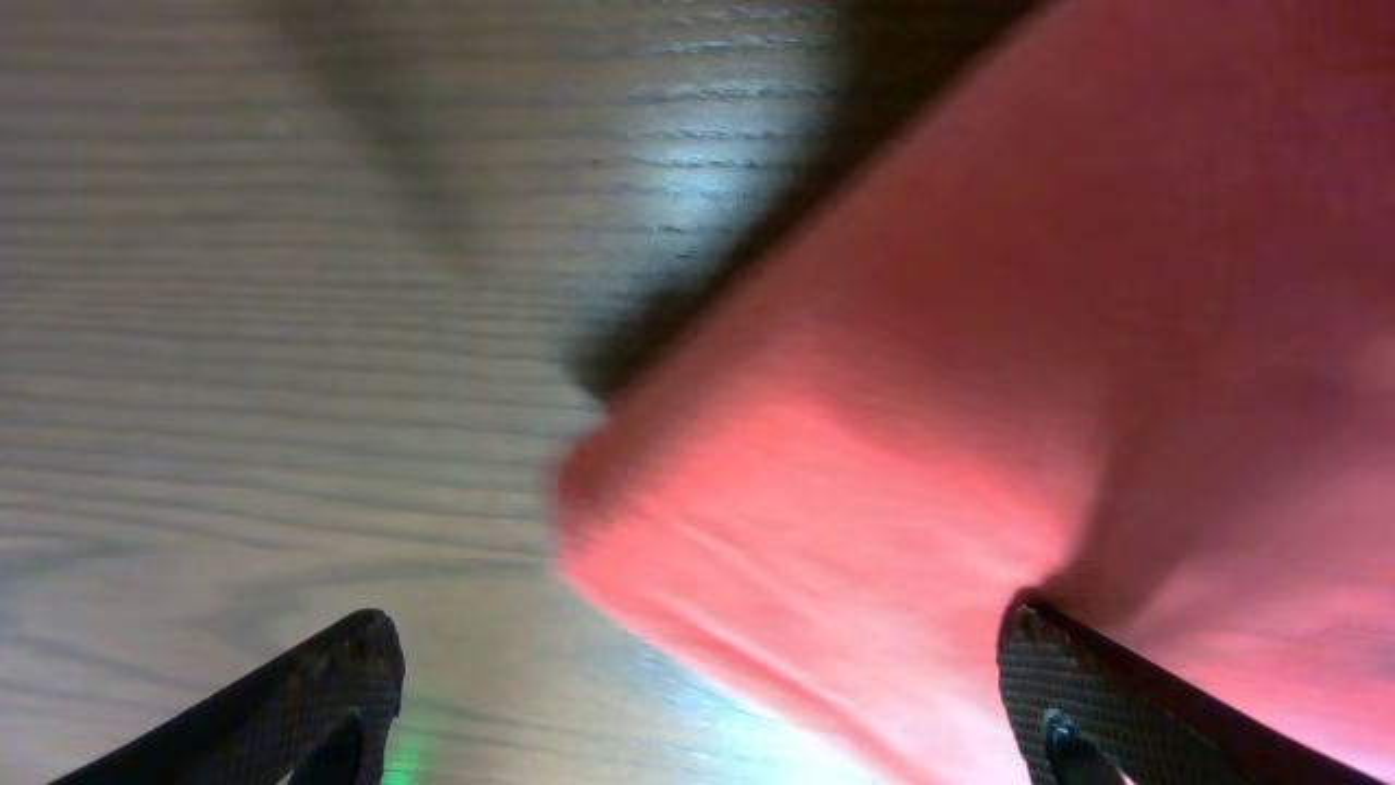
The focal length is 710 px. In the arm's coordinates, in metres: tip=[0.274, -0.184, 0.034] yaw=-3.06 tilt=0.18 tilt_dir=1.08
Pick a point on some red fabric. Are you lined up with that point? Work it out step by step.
Red fabric: pixel (1038, 382)
Where the gripper would land: (722, 434)
Gap right in the picture ~ 0.049 m
Gap up in the picture ~ 0.022 m
Picture right, in the arm's axes = (cos(yaw), sin(yaw)) = (cos(-3.06), sin(-3.06)) = (-0.997, -0.082)
Picture up, in the arm's axes = (-sin(yaw), cos(yaw)) = (0.082, -0.997)
Move = gap right * picture right + gap up * picture up = 0.049 * (-0.997, -0.082) + 0.022 * (0.082, -0.997) = (-0.047, -0.026) m
New position = tip + move = (0.274, -0.184) + (-0.047, -0.026) = (0.227, -0.210) m
Distance to move = sqrt((-0.047)**2 + (-0.026)**2) = 0.054 m
Lined up (within 0.02 m)? 0.054 >= 0.02, so no
